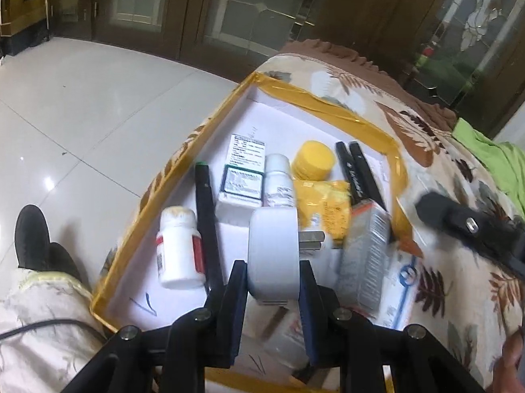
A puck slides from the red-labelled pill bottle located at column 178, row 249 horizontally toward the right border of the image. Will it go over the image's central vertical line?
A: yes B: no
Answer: A
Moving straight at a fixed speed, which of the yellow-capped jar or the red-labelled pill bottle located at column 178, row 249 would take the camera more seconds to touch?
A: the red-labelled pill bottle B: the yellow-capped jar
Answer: B
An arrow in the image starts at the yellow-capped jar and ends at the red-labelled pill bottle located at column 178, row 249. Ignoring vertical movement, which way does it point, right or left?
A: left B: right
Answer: A
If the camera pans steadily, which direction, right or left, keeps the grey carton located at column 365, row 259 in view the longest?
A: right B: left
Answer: A
